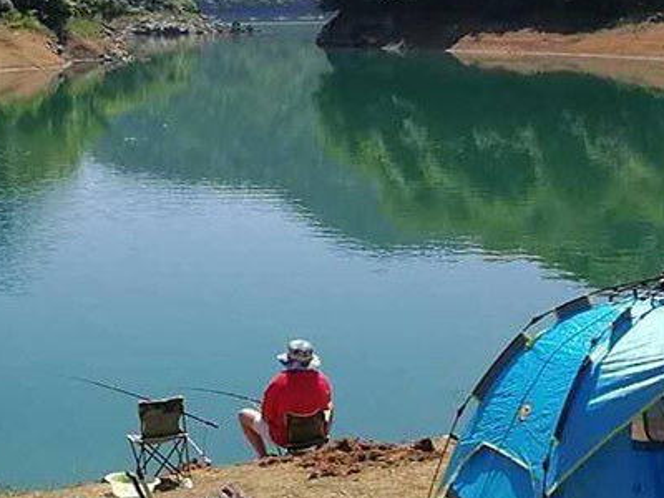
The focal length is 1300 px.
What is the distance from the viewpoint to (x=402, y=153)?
114 ft

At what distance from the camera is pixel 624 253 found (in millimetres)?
20777

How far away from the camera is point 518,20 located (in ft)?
244

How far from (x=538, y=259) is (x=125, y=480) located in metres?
11.8

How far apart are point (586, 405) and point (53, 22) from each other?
7262 cm

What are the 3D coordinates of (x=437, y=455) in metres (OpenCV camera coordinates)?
(0.80, 1.60, 10.35)

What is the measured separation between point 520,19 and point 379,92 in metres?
23.0

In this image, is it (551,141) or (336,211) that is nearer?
(336,211)

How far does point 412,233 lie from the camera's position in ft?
76.8

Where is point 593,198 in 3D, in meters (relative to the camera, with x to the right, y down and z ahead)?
(5.13, -1.03, 26.56)

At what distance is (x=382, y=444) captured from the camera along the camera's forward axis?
10821 millimetres

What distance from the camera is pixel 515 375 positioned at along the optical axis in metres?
8.81

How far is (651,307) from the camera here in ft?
27.2

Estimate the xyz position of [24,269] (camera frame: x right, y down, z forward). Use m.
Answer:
(-4.78, 0.33, 19.86)

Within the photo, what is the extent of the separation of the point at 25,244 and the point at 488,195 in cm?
1015

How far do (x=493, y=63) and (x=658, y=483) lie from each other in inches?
2384

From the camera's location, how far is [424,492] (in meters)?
9.33

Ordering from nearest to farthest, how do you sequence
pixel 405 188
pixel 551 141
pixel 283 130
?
pixel 405 188 → pixel 551 141 → pixel 283 130

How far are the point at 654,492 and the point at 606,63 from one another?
5801cm

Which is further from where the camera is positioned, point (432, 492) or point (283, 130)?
point (283, 130)

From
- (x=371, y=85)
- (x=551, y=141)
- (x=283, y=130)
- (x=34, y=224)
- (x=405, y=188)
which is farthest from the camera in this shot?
(x=371, y=85)

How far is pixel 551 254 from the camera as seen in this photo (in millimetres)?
20832

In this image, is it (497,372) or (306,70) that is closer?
(497,372)
